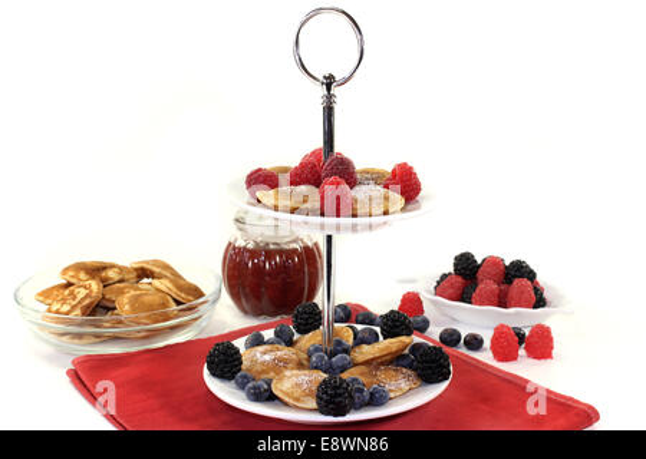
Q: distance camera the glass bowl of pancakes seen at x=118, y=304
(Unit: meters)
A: Roughly 0.939m from the viewpoint.
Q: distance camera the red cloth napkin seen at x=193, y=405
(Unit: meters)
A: Roughly 0.835m from the viewpoint.
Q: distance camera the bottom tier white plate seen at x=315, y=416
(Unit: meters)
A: Roughly 0.780m from the viewpoint.
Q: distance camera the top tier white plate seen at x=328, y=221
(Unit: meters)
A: Roughly 0.762m from the viewpoint.
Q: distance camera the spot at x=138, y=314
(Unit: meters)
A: Roughly 0.912m from the viewpoint.
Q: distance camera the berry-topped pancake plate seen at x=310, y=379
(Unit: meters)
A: Roughly 0.807m from the viewpoint.
